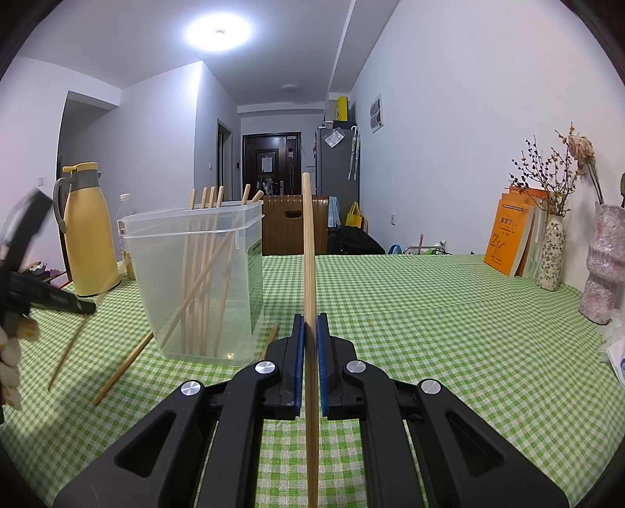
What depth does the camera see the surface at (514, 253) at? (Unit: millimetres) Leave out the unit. 490
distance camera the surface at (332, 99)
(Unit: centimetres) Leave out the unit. 315.2
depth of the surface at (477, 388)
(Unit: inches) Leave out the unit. 7.5
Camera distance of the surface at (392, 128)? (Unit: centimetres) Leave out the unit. 170.8
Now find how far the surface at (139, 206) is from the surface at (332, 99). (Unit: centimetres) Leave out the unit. 317.7
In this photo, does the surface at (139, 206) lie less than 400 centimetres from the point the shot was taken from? yes
